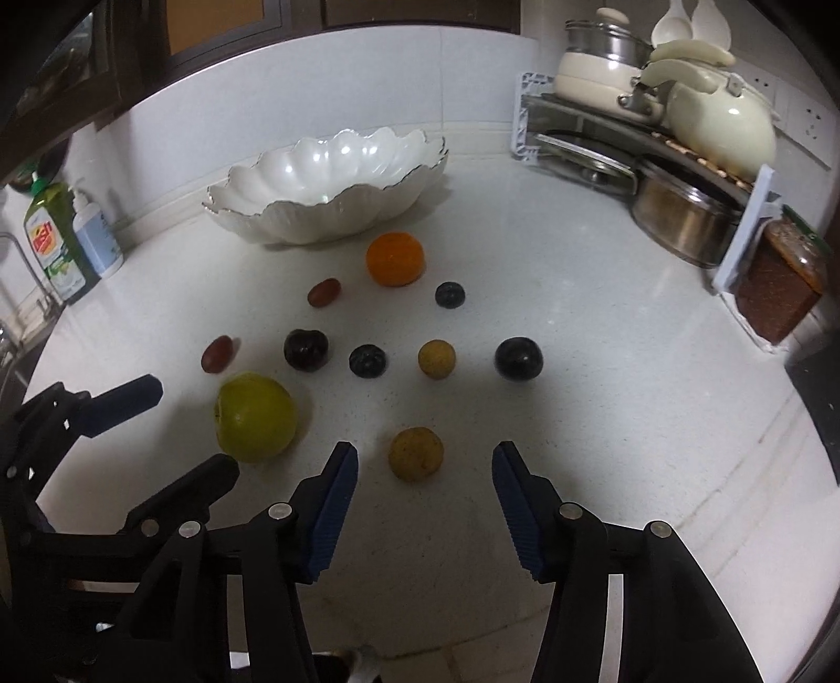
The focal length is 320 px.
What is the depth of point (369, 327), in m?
0.225
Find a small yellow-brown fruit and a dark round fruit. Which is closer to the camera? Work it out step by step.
Small yellow-brown fruit: pixel (415, 456), depth ≈ 14.7 cm
Dark round fruit: pixel (517, 356), depth ≈ 18.1 cm
Depths: 14.7 < 18.1
Answer: small yellow-brown fruit
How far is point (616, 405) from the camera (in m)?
0.179
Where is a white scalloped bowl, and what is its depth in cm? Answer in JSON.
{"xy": [319, 190], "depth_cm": 38.1}
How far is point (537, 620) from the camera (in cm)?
10.9
